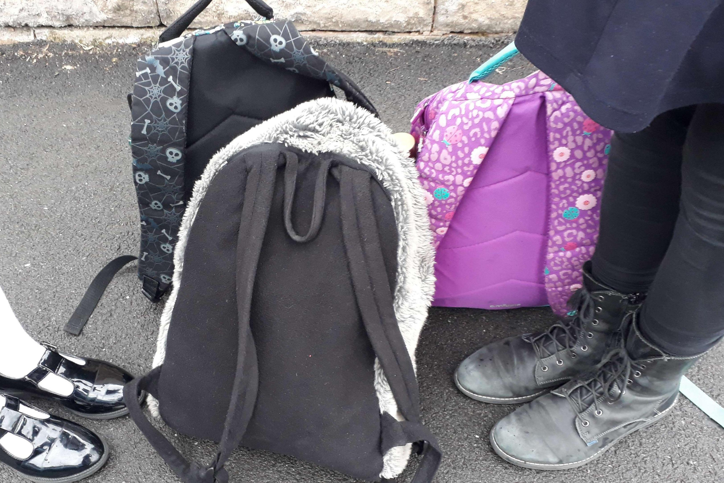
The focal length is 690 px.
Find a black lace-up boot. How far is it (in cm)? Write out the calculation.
Position in the image: (593, 408)
Opposite edges: (502, 458), (701, 355)
Size in pixels = sqrt((701 - 502)**2 + (458 - 355)**2) = 224 px
True size ~ 25.6 cm
Distance from the camera = focal length * true size / size in pixels = 690 * 25.6 / 224 = 78.9 cm
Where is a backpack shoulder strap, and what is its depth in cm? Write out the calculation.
Position in the image: (383, 317)
Opposite edges: (344, 168), (427, 482)
Size in pixels = sqrt((427 - 344)**2 + (482 - 168)**2) = 325 px
True size ~ 33.3 cm
Distance from the camera = focal length * true size / size in pixels = 690 * 33.3 / 325 = 70.7 cm
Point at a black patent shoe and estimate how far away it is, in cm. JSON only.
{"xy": [46, 443], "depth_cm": 79.0}
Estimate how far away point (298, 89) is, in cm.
81.5
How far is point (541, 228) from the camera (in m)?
0.86
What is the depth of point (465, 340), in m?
0.94
